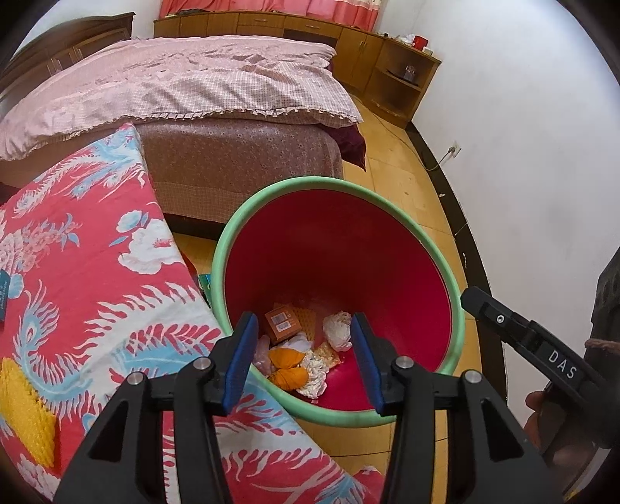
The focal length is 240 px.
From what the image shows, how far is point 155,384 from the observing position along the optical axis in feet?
0.213

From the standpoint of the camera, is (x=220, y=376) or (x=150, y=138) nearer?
(x=220, y=376)

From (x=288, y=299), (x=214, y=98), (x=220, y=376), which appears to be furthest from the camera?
(x=214, y=98)

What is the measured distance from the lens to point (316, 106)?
450mm

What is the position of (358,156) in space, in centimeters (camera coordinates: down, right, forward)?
(-26.9, 13.9, 59.3)

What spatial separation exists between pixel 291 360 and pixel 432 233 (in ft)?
3.502

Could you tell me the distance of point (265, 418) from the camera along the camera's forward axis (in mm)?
109

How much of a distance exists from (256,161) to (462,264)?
1088 millimetres

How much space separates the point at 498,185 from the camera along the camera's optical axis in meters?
0.841

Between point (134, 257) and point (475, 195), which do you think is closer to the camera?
point (134, 257)

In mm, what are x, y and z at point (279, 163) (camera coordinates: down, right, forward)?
(-216, -62, 518)

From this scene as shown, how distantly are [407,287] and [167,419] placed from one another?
0.944 ft

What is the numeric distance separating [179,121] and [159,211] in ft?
1.390

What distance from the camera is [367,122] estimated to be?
5.658 ft

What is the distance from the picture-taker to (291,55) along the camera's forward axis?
30.01 inches

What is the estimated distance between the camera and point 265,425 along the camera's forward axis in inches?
4.19

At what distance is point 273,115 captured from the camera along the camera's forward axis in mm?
457
